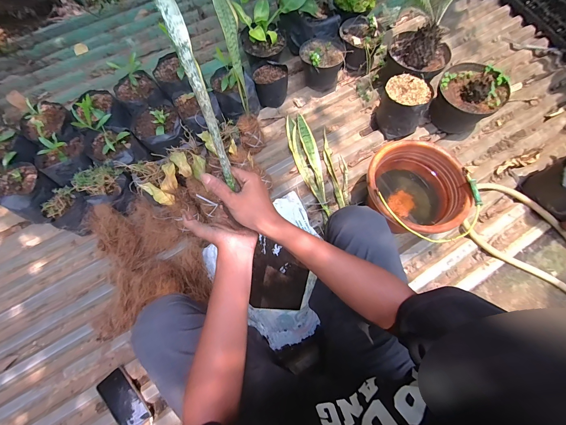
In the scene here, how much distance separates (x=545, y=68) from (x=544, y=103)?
0.752 ft

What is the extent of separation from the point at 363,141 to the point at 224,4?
616mm

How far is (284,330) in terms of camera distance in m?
0.716

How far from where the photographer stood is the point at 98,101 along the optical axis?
34.44 inches

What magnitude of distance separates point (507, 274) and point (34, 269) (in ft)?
4.798

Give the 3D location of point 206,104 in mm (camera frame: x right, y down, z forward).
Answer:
(-99, -140, 337)

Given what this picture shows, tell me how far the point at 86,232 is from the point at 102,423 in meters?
0.538

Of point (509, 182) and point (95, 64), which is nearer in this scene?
point (509, 182)

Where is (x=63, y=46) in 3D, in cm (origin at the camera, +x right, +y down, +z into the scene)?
(-96.8, -73.3, 115.1)

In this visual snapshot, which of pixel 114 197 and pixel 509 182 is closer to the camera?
pixel 114 197

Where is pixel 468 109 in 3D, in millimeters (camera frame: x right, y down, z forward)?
(612, -340, 863)

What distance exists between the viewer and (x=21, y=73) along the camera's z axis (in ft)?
3.607

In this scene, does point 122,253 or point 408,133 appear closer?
point 122,253

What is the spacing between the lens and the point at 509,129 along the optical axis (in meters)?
1.001

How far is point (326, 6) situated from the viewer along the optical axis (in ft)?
3.399

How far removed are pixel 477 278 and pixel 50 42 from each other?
75.26 inches

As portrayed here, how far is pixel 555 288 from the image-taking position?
761 mm

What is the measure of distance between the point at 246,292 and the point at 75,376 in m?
0.690

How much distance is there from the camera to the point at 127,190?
0.842 meters

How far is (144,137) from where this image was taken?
2.773 ft

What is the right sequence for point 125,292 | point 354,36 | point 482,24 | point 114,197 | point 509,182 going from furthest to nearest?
point 482,24, point 354,36, point 509,182, point 114,197, point 125,292

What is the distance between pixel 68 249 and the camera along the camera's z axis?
0.853 meters

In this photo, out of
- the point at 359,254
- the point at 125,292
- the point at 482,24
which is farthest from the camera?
the point at 482,24
